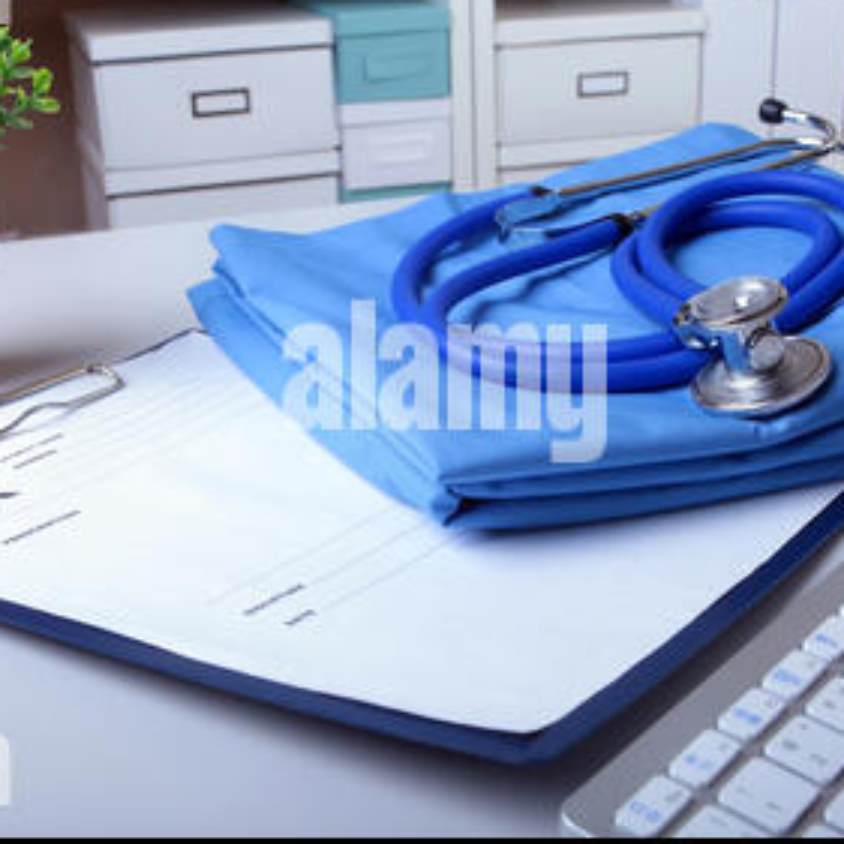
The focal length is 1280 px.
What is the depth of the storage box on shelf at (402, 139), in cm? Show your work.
Edges: (340, 145), (452, 145)
Real span ~ 15.8 cm
Span in the image = 452 - 340 = 112 px
Distance from the camera = focal length * real span / span in the image = 1280 * 15.8 / 112 = 180.6 cm
